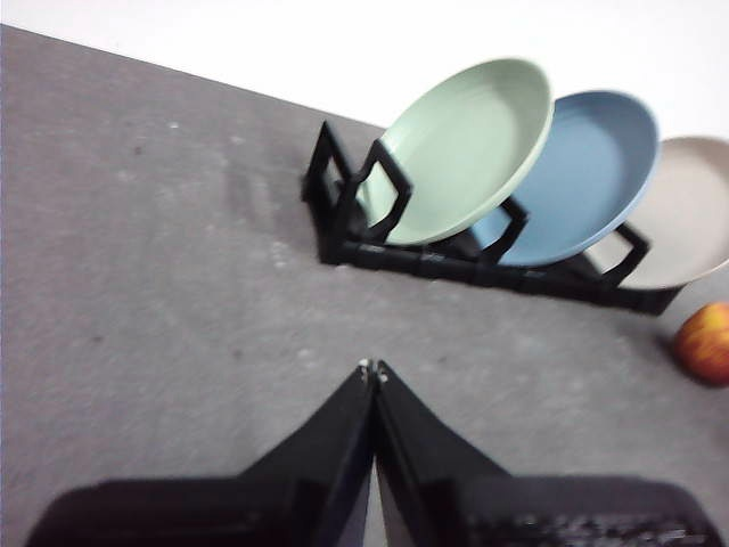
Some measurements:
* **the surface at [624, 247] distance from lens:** 0.546 m
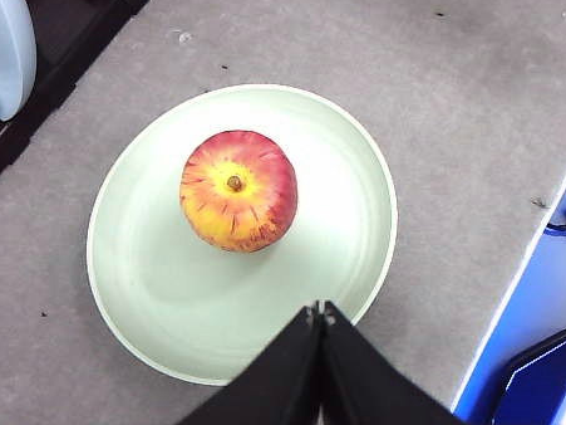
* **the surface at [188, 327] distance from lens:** 0.361 m
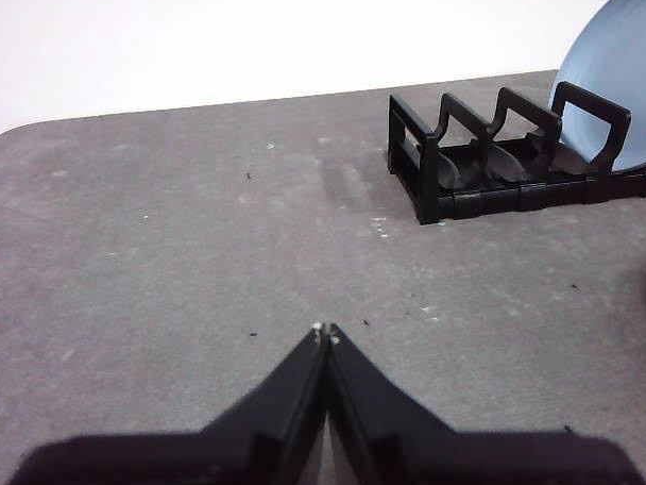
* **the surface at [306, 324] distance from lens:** 0.308 m
